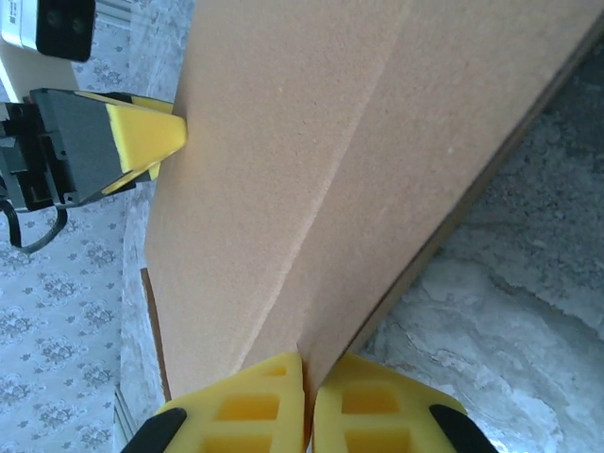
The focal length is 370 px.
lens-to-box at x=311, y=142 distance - 11.3 cm.
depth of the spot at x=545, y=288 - 10.1 cm.
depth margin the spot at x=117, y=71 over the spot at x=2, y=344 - 9.5 cm.
